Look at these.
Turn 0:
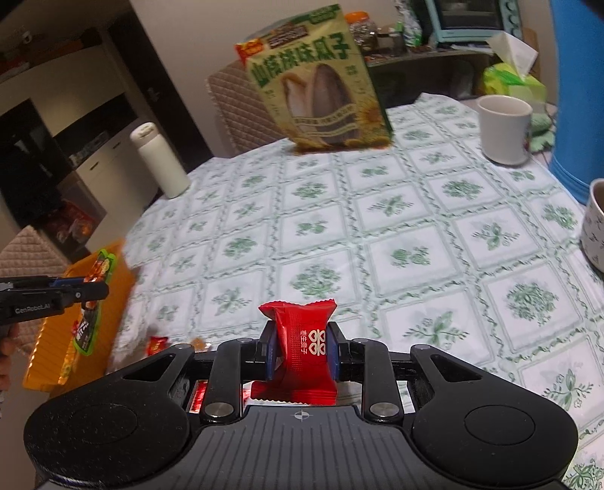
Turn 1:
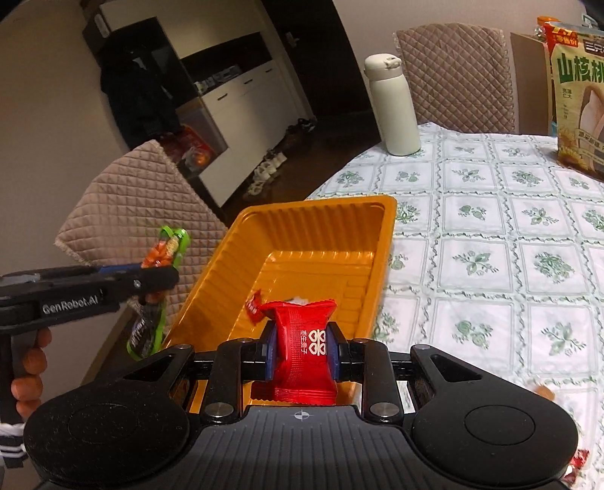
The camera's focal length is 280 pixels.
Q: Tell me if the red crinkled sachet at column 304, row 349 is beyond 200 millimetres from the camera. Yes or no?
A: No.
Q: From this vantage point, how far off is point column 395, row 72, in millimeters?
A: Around 360 millimetres.
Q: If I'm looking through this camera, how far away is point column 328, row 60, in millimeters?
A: Somewhere near 2347 millimetres.
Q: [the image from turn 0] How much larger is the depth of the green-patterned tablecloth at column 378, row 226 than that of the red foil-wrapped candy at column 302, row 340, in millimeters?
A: 189 millimetres, approximately.
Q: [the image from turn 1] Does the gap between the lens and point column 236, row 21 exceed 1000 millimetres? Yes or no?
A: Yes.
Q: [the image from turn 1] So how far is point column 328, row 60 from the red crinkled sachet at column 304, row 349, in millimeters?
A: Around 3054 millimetres.
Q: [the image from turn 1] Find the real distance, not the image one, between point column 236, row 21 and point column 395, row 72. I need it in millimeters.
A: Estimated: 2557 millimetres.
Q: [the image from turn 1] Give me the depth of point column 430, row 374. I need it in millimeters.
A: Around 69 millimetres.
